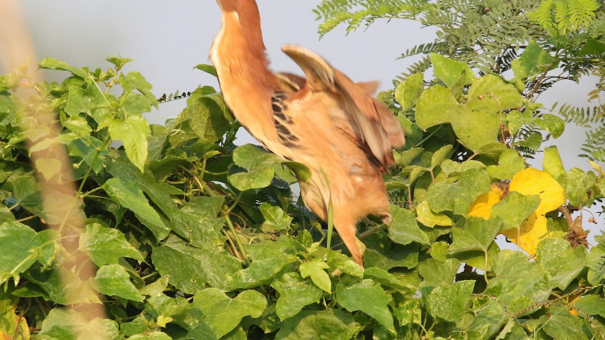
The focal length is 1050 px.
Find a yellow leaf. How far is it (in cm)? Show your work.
Pixel: (539, 189)
Opposite edges: (516, 174), (563, 203)
Size in pixels = √((563 − 516)² + (203 − 174)²) = 55 px
Real size ≈ 5.6 cm
Distance = focal length × real size / size in pixels = 1050 × 5.6 / 55 = 106.9 cm
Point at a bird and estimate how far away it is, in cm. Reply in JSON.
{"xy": [303, 113], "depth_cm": 101.0}
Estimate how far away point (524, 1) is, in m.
1.257
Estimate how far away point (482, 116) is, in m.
1.089
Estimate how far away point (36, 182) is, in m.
0.918
